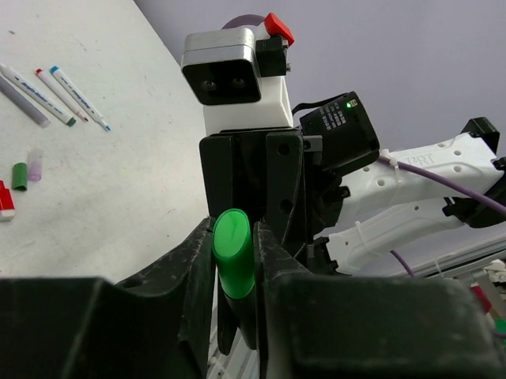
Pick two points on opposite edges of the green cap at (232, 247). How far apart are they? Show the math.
Real span: about 4.0 cm
Opposite edges: (227, 210), (240, 298)
Apparent span = sqrt((240 - 227)^2 + (298 - 210)^2) = 89 px
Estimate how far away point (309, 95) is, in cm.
74.9
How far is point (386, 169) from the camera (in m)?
0.339
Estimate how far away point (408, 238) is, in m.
0.460
